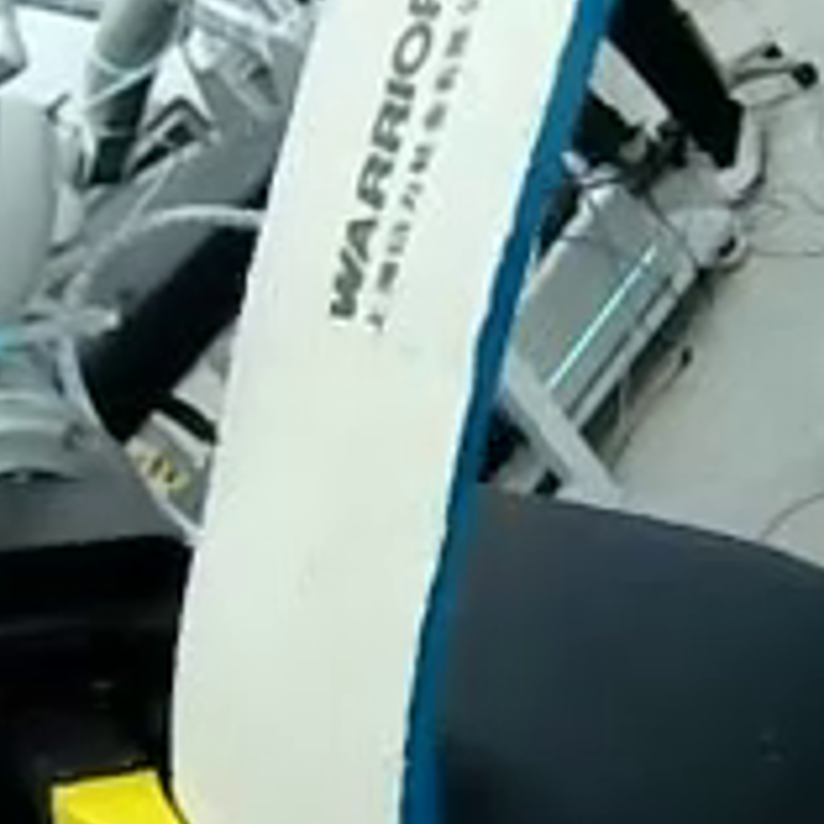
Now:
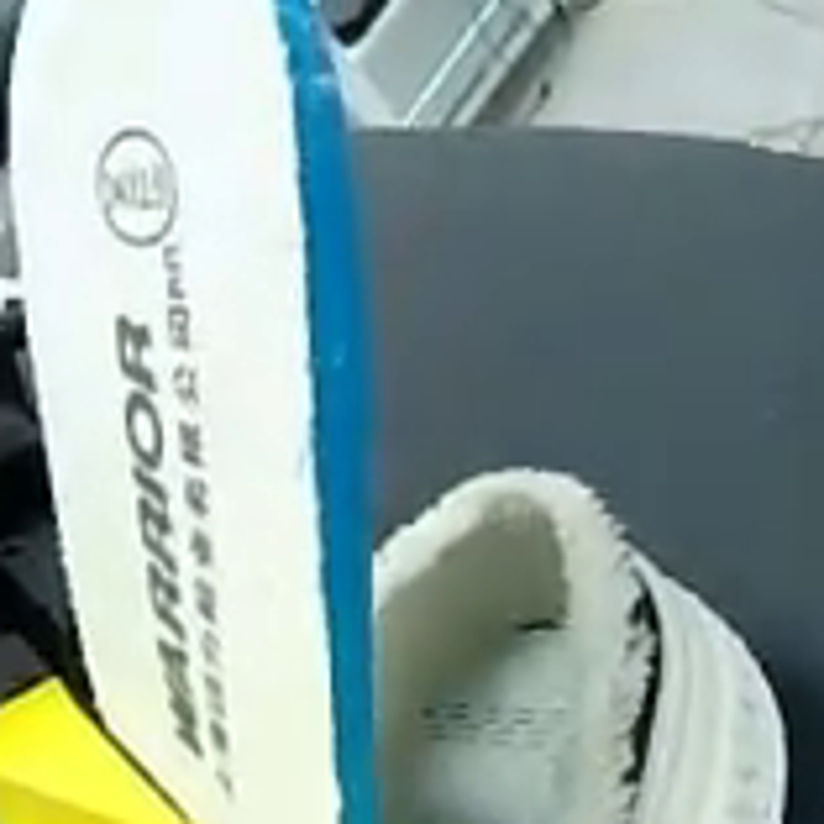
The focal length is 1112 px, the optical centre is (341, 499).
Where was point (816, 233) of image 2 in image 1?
[817, 658]
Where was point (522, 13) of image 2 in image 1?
[664, 280]
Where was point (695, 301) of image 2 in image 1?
[710, 713]
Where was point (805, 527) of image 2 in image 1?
out of view
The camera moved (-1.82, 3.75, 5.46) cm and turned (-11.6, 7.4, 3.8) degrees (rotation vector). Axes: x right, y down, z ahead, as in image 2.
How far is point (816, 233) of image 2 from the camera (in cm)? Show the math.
Match in image 1: (817, 658)
Lens distortion: too large to triangulate
Estimated depth ≈ 22.7 cm
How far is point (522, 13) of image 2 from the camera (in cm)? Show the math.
Match in image 1: (664, 280)
Lens distortion: too large to triangulate
Estimated depth ≈ 175.3 cm
